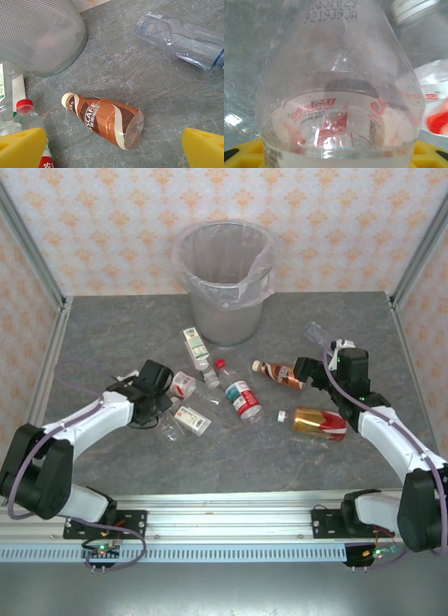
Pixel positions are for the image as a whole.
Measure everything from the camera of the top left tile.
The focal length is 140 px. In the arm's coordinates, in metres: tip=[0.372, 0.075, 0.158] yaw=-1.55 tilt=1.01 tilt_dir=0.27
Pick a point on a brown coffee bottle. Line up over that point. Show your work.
Brown coffee bottle: pixel (105, 119)
Where the gripper would land: (148, 147)
Error right in the image: about -0.045 m
Error up in the image: about 0.034 m
Image right, in the arm's axes = (cos(yaw), sin(yaw)) = (cos(-1.55), sin(-1.55)) = (0.021, -1.000)
Image up, in the arm's axes = (-sin(yaw), cos(yaw)) = (1.000, 0.021)
Move = error right * image right + error up * image up = -0.045 * (0.021, -1.000) + 0.034 * (1.000, 0.021) = (0.033, 0.046) m
Goal = tip + move = (0.372, 0.075) + (0.033, 0.046) = (0.405, 0.121) m
Length of the move = sqrt(0.033^2 + 0.046^2) = 0.057 m
Lined up before the move (within 0.02 m)? 0.057 >= 0.02, so no
